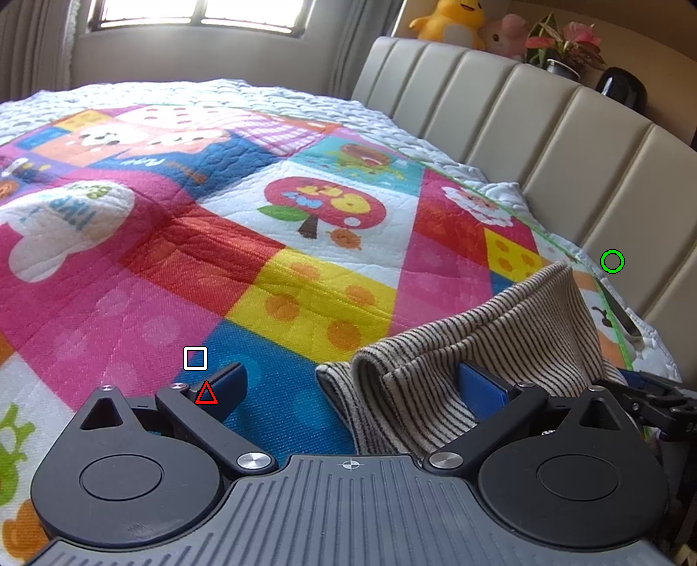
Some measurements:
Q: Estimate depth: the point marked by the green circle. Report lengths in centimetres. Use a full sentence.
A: Along the camera's viewing axis, the point marked by the green circle is 43.9 centimetres out.
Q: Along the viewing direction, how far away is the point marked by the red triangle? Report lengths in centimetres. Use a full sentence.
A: The depth of the point marked by the red triangle is 9.8 centimetres.
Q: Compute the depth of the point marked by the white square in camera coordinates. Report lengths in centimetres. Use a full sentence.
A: The point marked by the white square appears at a camera distance of 15.1 centimetres.
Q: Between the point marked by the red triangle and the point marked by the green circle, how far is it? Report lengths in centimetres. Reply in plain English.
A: Straight-line distance, the point marked by the green circle to the point marked by the red triangle: 62.1 centimetres.
